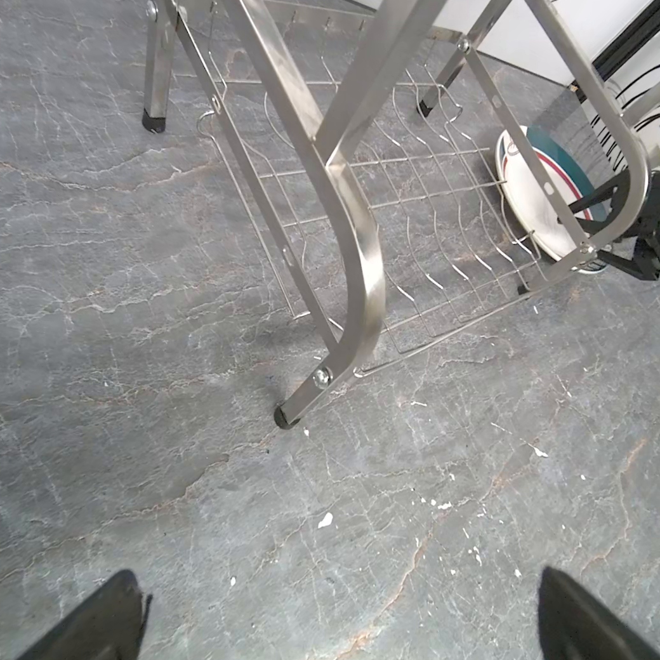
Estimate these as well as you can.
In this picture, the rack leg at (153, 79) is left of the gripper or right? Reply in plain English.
The rack leg at (153, 79) lies to the gripper's left.
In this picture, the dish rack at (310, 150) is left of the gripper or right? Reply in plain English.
The dish rack at (310, 150) lies to the gripper's left.
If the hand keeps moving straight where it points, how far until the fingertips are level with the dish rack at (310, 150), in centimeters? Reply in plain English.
Projected onto the approach axis, the distance from the fingertips to the dish rack at (310, 150) comes to 12.4 cm.
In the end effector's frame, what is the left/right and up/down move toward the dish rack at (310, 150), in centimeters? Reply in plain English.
The alignment correction needed for the dish rack at (310, 150) in the tool frame is 1.1 cm to the left and 7.6 cm up.
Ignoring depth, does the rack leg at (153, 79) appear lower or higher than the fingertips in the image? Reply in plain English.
The rack leg at (153, 79) is higher in the image.
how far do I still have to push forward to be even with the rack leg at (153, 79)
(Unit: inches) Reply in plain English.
Measured along the approach axis, the fingertips are short of the rack leg at (153, 79) by 10.7 in.
